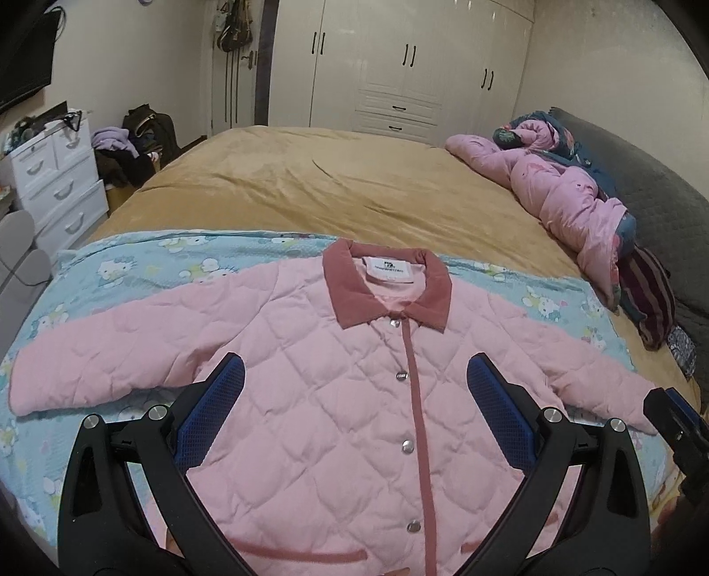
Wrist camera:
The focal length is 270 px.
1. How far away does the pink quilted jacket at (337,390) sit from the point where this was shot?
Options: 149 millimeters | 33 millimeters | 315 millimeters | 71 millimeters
315 millimeters
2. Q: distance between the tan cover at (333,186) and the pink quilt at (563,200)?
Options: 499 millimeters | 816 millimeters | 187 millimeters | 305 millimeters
816 millimeters
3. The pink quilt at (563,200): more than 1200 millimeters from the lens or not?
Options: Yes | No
No
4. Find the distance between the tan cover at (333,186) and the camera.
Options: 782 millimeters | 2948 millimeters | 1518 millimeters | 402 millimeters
782 millimeters
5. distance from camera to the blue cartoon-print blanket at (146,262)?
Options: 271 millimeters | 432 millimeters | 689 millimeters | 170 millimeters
432 millimeters
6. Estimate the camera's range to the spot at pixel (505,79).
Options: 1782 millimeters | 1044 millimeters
1782 millimeters
